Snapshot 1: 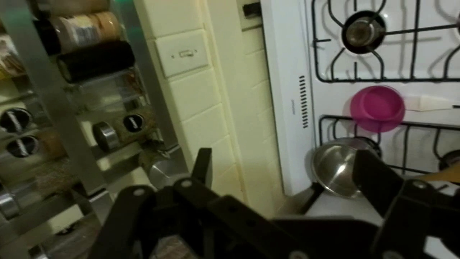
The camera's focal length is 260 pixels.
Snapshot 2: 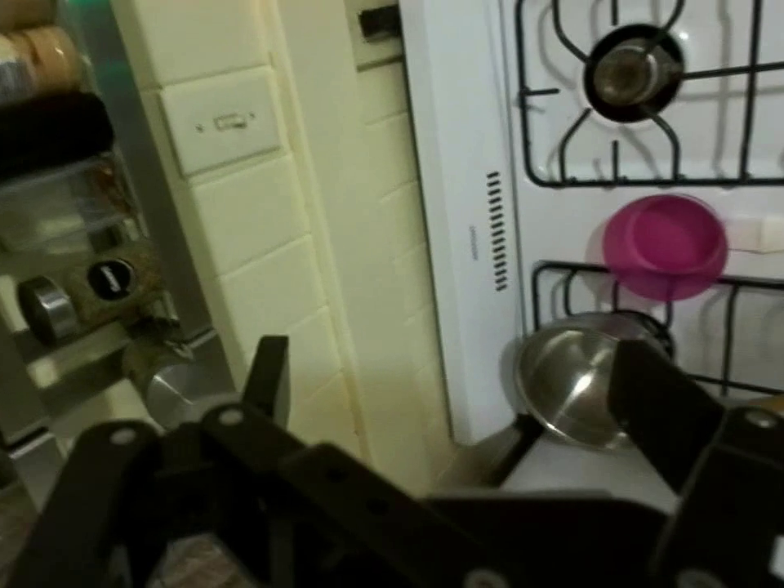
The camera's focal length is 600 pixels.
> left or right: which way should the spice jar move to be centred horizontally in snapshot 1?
Right.
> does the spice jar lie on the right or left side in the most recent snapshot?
Left.
